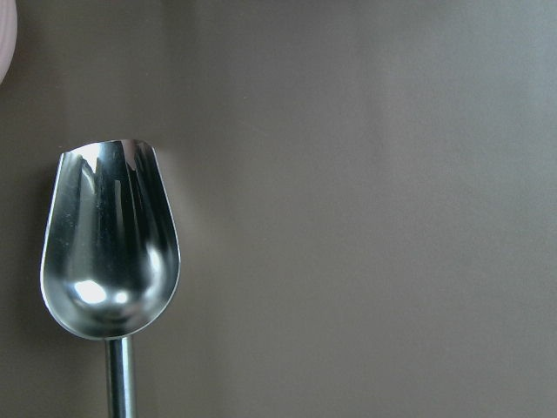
> How far into the scene is the spot at pixel 146,46, counting from the camera? A rough figure will do.
0.31 m
> How far into the scene is the spot at pixel 124,18, counting from the camera? A rough figure will do.
0.31 m
> What distance separates the spot at pixel 367,319 from the camera? A rough figure will do.
0.32 m
> Depth estimate for the spot at pixel 473,286, please. A rough figure will do.
0.32 m
> Can you measure the spot at pixel 146,46 to the spot at pixel 473,286? A rough figure will do.
0.32 m
> Let me know the depth of the spot at pixel 484,31. A rough figure will do.
0.32 m
> What is the true 3D distance from the spot at pixel 124,18 to the spot at pixel 367,319? A rough figure will do.
0.30 m
